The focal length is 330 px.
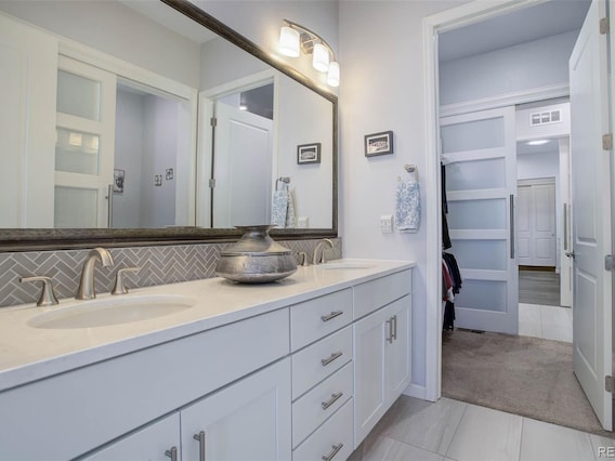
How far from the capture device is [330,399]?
1211mm

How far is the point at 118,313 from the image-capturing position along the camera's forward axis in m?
1.02

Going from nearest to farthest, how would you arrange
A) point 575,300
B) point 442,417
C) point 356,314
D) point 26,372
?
1. point 26,372
2. point 356,314
3. point 442,417
4. point 575,300

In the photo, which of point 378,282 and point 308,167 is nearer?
point 378,282

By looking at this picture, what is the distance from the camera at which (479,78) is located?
3325 millimetres

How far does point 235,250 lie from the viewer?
4.15ft

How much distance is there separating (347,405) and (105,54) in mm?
1560

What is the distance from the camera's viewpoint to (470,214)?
3388 millimetres

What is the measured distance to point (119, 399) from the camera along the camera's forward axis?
2.08 ft

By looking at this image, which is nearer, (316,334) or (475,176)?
(316,334)

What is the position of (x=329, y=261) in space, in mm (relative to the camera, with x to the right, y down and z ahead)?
(151, 205, 2177)

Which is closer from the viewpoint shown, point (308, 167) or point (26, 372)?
point (26, 372)

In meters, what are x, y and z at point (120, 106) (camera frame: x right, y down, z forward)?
(-0.65, -0.43, 1.19)

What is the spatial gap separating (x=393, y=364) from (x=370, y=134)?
144cm

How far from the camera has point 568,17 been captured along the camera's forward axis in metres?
2.72

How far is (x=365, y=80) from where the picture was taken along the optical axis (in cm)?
226

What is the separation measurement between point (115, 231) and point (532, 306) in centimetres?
494

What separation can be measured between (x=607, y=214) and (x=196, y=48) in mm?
2070

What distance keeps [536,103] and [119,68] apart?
138 inches

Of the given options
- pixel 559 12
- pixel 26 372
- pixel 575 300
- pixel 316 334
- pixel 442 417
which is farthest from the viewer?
pixel 559 12

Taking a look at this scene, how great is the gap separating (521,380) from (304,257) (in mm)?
1719

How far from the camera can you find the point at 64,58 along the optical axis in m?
1.05

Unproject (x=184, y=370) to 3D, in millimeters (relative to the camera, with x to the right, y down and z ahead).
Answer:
(-269, 309, 738)
